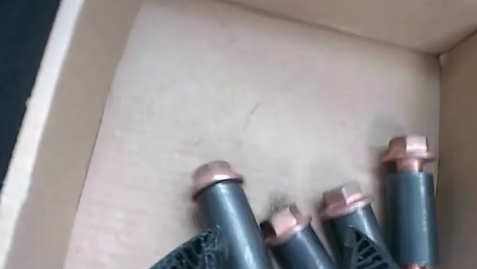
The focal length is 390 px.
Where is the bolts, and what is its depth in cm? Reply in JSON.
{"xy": [215, 175], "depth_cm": 15.1}
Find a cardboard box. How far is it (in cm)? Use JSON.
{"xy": [234, 73], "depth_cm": 18.4}
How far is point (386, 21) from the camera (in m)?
0.18
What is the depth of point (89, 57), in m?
0.15
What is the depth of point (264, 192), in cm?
17.5
